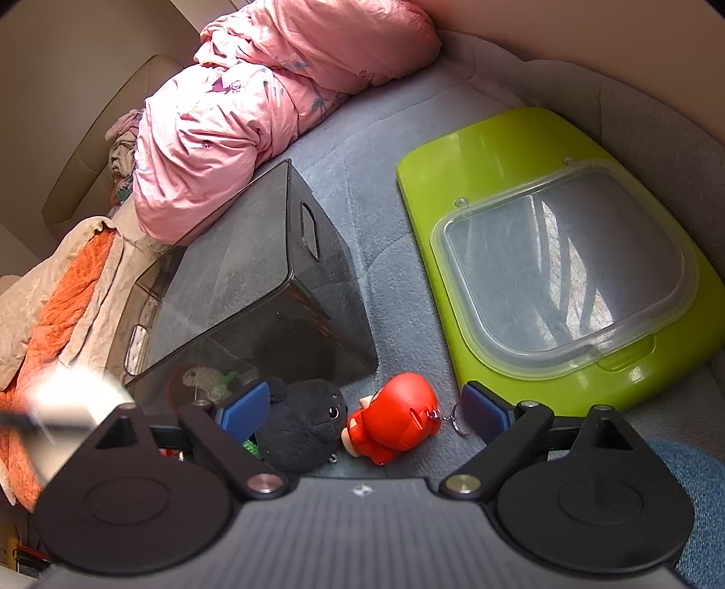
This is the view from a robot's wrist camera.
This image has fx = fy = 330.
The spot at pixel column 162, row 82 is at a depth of 131.7 centimetres.
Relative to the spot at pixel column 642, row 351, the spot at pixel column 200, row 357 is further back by 7.3 centimetres.
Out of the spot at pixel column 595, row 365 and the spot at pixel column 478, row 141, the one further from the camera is the spot at pixel column 478, row 141.
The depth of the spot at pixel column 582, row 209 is 24.3 centimetres.
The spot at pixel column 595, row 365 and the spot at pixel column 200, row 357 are 27.9 centimetres apart.
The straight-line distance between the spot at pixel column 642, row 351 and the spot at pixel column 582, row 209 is 14.1 centimetres.
